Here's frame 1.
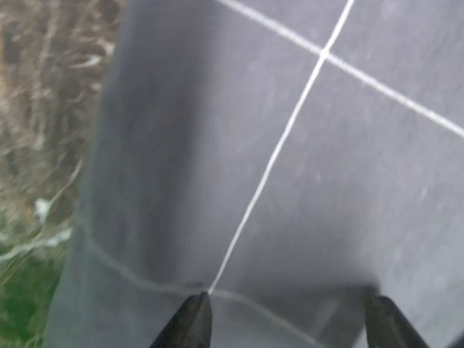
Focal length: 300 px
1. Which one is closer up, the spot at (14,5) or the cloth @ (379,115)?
The cloth @ (379,115).
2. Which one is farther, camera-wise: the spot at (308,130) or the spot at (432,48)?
The spot at (308,130).
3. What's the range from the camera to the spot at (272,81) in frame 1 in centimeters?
8 cm.
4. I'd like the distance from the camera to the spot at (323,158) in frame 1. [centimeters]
9 cm.
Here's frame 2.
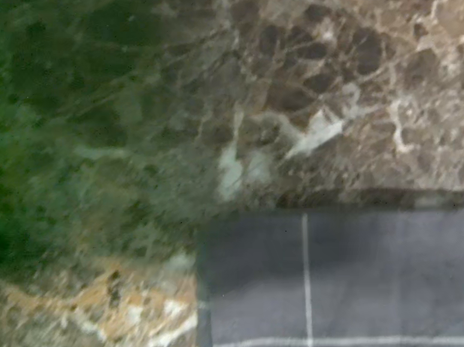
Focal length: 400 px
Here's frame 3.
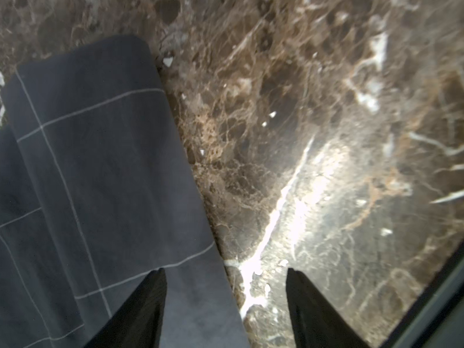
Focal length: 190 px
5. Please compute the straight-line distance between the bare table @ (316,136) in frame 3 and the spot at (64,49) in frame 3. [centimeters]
19 cm.
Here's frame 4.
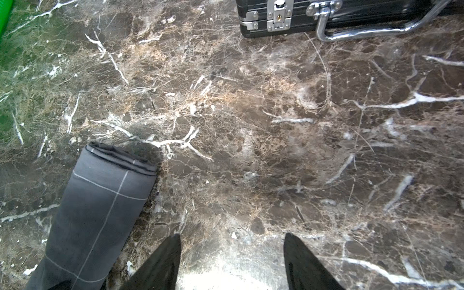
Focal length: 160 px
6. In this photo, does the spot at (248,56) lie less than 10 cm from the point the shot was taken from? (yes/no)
No.
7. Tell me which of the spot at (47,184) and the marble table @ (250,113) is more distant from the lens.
The spot at (47,184).
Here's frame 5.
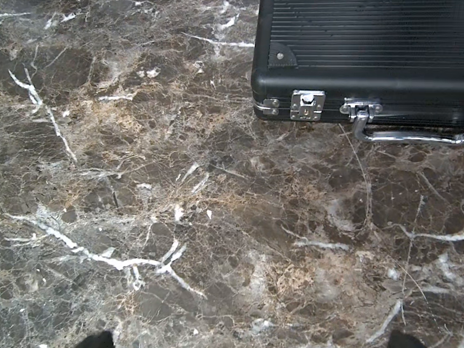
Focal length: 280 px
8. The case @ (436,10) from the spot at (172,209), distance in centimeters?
29 cm.
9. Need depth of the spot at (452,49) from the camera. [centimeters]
22 cm.
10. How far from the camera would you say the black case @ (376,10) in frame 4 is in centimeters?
18 cm.
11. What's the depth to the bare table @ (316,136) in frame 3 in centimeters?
13 cm.
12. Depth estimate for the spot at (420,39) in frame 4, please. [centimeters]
19 cm.
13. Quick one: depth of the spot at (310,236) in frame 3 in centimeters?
14 cm.
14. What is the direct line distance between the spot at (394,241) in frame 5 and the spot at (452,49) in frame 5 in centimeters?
16 cm.
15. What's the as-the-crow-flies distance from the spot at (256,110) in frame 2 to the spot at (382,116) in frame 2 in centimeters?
4 cm.
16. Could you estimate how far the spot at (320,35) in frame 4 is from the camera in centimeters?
20 cm.
